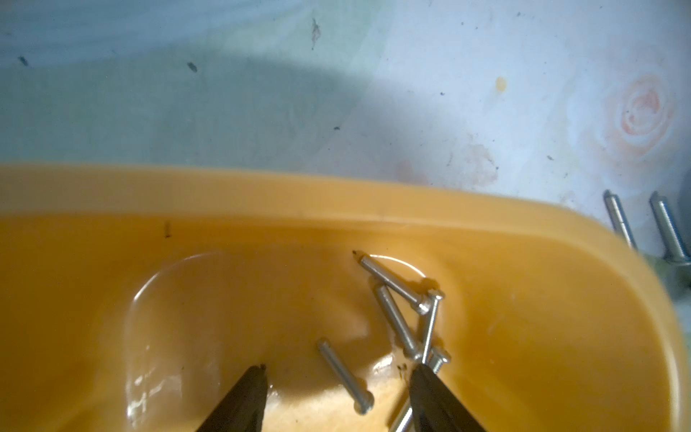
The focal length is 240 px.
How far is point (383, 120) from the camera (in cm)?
9.8
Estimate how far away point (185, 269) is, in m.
0.086
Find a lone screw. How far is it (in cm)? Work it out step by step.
Pixel: (346, 376)
Opposite edges: (327, 341), (369, 411)
Span in pixels = √((369 - 327)² + (411 - 341)²) = 82 px
Real span ≈ 3.4 cm
Distance = focal length · real span / span in pixels = 240 · 3.4 / 82 = 10.0 cm
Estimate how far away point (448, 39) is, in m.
0.101
